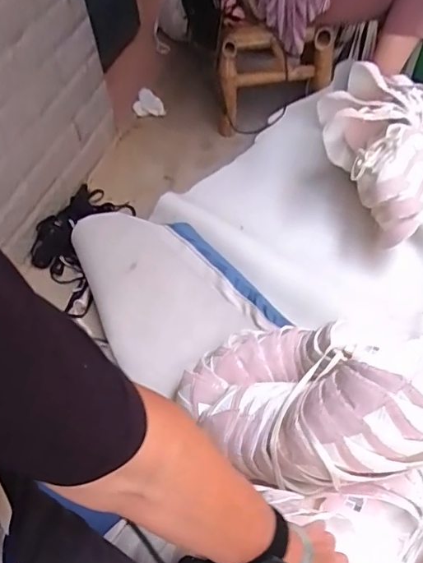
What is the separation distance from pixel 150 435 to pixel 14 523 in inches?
5.68

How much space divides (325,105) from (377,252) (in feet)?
1.10

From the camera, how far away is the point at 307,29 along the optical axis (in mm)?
1319

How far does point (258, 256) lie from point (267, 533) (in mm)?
834

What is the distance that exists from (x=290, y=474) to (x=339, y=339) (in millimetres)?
251

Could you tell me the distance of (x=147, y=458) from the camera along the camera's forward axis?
0.26m

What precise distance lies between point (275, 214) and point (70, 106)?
528 millimetres

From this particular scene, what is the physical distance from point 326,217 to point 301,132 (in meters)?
0.28

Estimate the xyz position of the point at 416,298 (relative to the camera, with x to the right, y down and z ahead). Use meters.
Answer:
(0.435, 0.056, 1.032)

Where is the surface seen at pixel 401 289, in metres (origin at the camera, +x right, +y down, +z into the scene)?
(0.409, 0.038, 1.052)

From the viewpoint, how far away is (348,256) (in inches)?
44.40

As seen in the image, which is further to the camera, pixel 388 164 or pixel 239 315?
pixel 388 164

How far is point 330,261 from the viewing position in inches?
43.97

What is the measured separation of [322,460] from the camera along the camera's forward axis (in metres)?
0.52

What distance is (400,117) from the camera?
1.13 meters

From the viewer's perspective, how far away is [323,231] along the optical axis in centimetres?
118.0

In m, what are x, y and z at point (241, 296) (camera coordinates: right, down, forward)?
(0.062, 0.049, 0.997)

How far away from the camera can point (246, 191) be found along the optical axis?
1.29 meters

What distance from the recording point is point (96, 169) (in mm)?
1381
